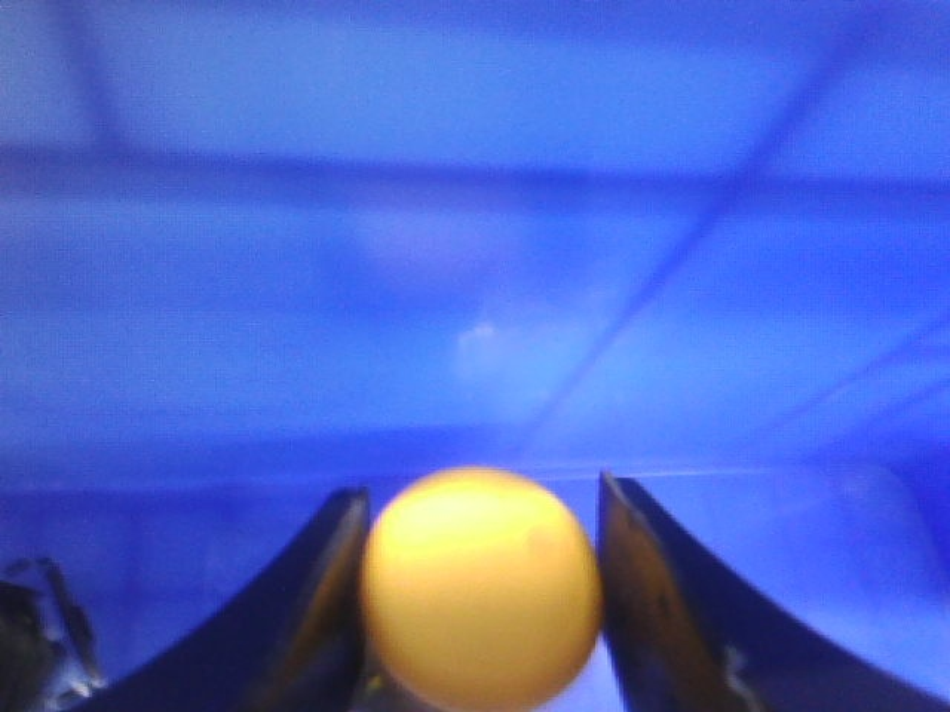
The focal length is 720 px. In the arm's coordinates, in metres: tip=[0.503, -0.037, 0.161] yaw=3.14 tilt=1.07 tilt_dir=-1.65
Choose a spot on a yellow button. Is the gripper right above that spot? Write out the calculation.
Yellow button: at (478, 586)
Spot straight below the gripper: (484, 538)
Offset right in the picture ≈ -0.002 m
Offset up in the picture ≈ -0.011 m
Picture right, in the arm's axes = (cos(yaw), sin(yaw)) = (cos(3.14), sin(3.14)) = (-1.000, 0.002)
Picture up, in the arm's axes = (-sin(yaw), cos(yaw)) = (-0.002, -1.000)
Move = offset right × picture right + offset up × picture up = -0.002 × (-1.000, 0.002) + (-0.011) × (-0.002, -1.000) = (0.002, 0.011) m
Target = tip + move = (0.503, -0.037) + (0.002, 0.011) = (0.505, -0.026) m
Length of the move = √(0.002² + 0.011²) = 0.011 m
Lined up (within 0.02 m)? 0.011 < 0.02, so yes
